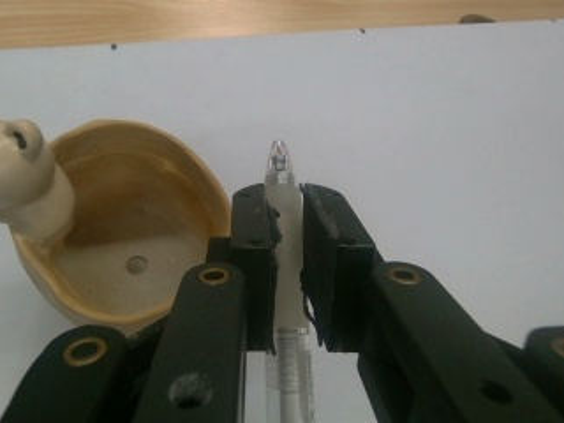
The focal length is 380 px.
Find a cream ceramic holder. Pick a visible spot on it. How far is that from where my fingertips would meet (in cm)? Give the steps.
Where the fingertips would meet: pixel (279, 218), depth: about 11.2 cm
Cream ceramic holder: pixel (117, 231), depth: about 19.4 cm
Ahead = object depth - fingertip depth = 19.4 - 11.2 = 8.2 cm
Right of the fingertips: about -7.5 cm
Down from the fingertips: about 0.8 cm
Distance = sqrt(ahead^2 + right^2 + down^2) = sqrt(8.2^2 + (-7.5)^2 + 0.8^2) = 11.1 cm
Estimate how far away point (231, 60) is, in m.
0.283
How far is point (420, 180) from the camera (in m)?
0.247
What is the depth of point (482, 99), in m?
0.293
